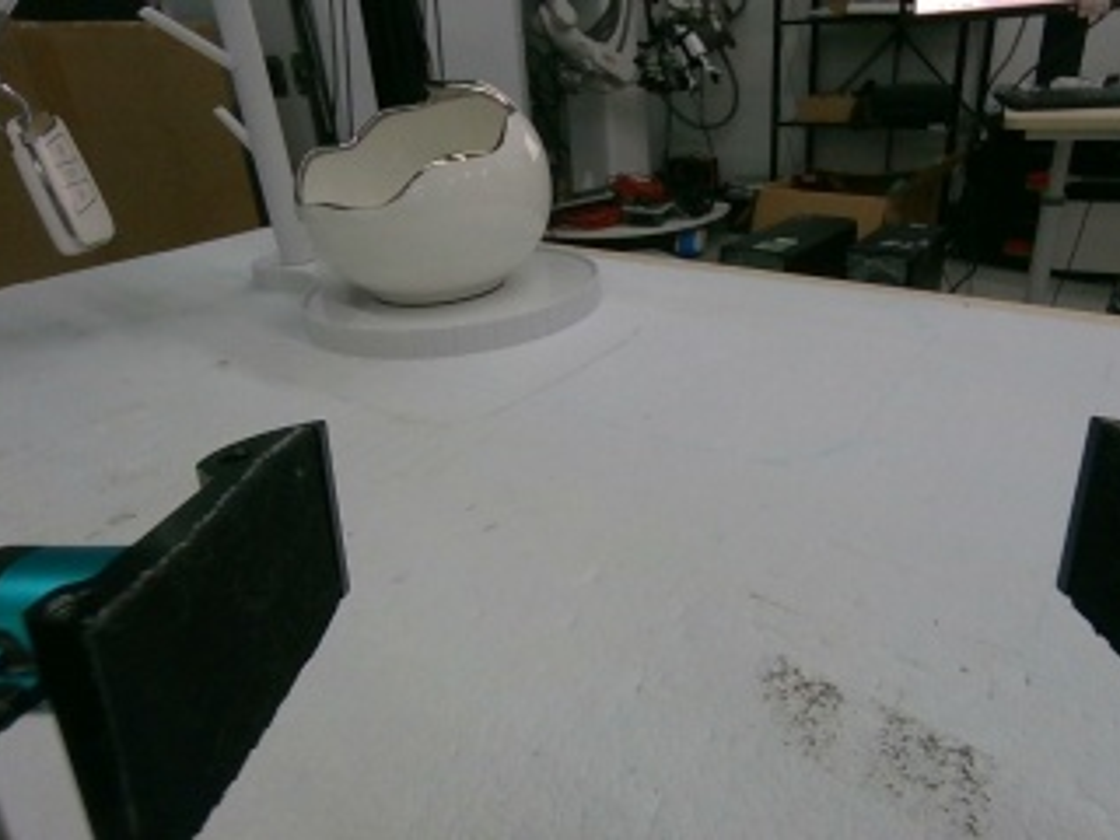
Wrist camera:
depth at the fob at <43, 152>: 15.0 inches
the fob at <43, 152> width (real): 1.2 inches
